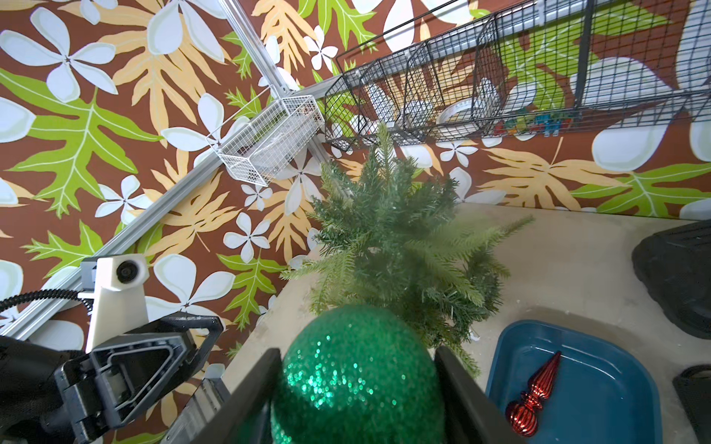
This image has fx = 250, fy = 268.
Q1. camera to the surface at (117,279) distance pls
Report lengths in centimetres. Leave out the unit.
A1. 23.8

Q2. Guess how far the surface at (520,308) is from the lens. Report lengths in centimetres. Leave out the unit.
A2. 46.6

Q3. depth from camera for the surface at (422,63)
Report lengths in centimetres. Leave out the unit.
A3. 48.1

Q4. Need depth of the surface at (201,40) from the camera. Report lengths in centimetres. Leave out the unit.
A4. 63.0

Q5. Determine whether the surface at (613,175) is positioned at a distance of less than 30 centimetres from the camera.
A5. no

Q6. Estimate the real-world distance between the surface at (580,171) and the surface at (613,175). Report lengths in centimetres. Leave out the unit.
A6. 4.8

